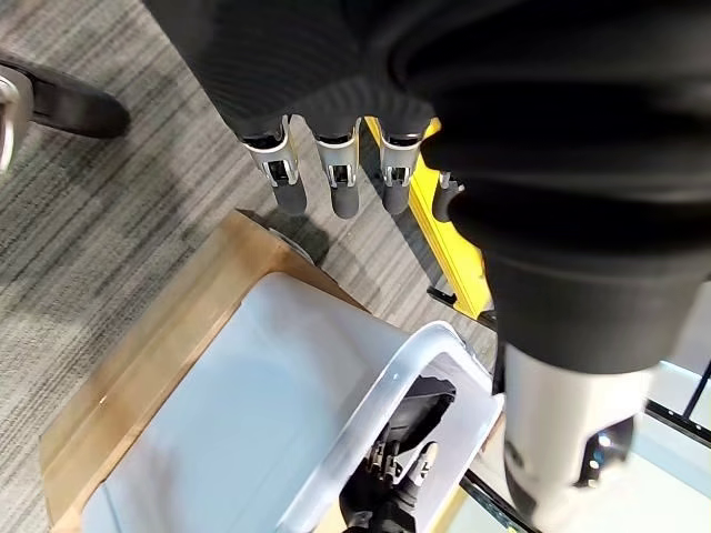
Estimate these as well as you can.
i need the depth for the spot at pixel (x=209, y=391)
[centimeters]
44.1 cm
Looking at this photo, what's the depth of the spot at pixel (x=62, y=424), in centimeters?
57.7 cm
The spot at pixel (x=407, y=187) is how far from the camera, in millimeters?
181 mm
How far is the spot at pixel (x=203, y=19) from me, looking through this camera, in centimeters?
6.2 cm
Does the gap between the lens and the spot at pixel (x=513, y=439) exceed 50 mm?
yes
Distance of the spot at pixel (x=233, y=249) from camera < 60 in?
yes
